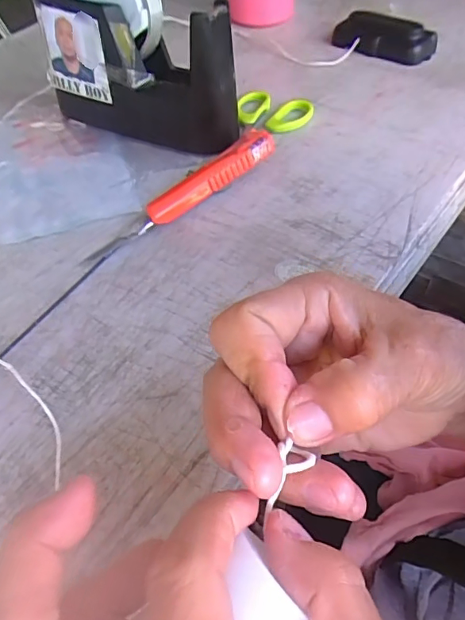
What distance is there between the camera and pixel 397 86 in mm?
485

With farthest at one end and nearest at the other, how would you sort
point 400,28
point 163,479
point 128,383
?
point 400,28 > point 128,383 > point 163,479

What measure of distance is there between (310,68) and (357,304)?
42.6 cm

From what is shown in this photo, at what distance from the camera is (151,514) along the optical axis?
0.231 meters

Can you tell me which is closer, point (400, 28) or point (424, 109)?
point (424, 109)

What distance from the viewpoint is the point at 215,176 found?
0.370 metres

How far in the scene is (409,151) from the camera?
0.417m

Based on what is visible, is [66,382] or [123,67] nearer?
[66,382]

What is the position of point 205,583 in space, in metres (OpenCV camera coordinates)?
(-0.006, 0.063, 0.107)

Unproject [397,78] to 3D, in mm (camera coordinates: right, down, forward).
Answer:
(163, -228, 497)

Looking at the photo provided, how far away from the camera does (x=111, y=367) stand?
0.943 feet

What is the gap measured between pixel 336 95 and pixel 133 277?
28.7cm

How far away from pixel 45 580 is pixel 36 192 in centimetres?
34.7

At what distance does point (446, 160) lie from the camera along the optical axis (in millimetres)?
408

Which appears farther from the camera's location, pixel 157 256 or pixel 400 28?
pixel 400 28

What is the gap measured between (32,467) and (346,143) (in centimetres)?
35.2

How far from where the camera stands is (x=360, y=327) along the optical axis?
172 mm

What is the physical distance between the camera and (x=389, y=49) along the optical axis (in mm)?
507

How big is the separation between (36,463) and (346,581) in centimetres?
18.4

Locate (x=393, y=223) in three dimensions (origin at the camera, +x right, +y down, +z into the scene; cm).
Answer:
(11.7, -6.3, 35.9)

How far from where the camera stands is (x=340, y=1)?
637 mm

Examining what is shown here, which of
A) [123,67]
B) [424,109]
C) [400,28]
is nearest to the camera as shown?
[123,67]

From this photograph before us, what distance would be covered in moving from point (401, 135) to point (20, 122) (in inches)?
13.95
